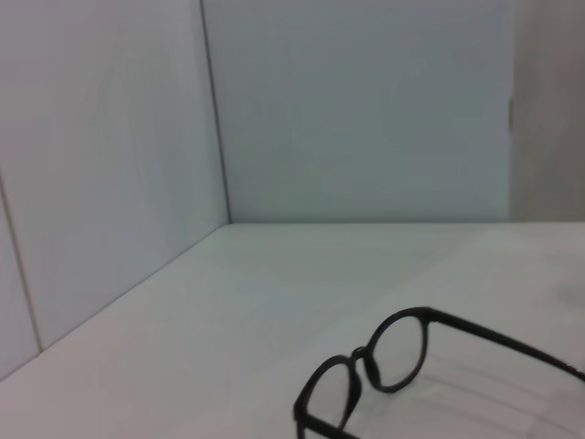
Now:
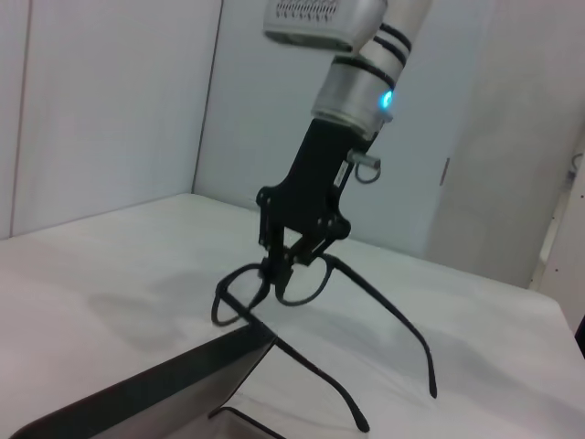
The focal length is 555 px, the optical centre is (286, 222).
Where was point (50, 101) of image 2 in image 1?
[36, 184]
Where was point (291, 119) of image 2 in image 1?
[313, 110]
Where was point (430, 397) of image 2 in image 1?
out of view
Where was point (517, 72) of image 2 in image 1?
out of view
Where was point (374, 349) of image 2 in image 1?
[515, 377]
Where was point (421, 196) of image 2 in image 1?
[491, 150]
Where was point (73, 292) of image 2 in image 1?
[124, 410]
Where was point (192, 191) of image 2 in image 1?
[229, 221]
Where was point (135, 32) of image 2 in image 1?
[111, 71]
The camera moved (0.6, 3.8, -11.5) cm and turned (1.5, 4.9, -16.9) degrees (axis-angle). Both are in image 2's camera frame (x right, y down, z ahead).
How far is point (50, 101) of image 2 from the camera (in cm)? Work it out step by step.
In image 1: (36, 184)
Lens distortion: small
Without the rotation = (36, 184) rotated by (-1.5, -4.9, 16.9) degrees = (-1, 116)
Shift in x = -1 − 50 = -51 px
Pixels from centre = -1 − 286 = -287 px
Depth = (focal length × move right − pixels from centre × move ahead) / shift = (555 × 0.6 − (-287) × (-11.5)) / (-51) = (333 − 3300.5) / (-51) = -2967.5 / (-51) = 58.2 cm
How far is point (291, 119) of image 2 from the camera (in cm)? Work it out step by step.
In image 1: (313, 110)
Lens distortion: small
Without the rotation = (313, 110) rotated by (-1.5, -4.9, 16.9) degrees = (295, 131)
Shift in y = 131 − 119 = 12 px
Pixels from centre = 131 − 222 = -91 px
Depth = (focal length × move down − pixels from centre × move ahead) / shift = (555 × 3.8 − (-91) × (-11.5)) / 12 = (2109 − 1046.5) / 12 = 1062.5 / 12 = 88.5 cm
